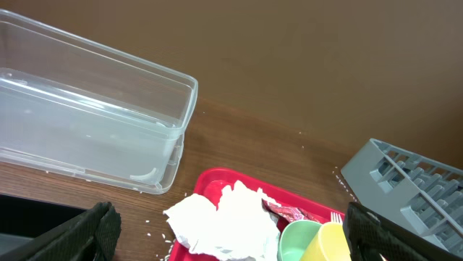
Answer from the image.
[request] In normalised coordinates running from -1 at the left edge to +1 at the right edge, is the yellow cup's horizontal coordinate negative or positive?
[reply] Positive.
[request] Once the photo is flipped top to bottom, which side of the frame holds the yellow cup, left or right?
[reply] Right.
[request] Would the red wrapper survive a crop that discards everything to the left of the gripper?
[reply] Yes.
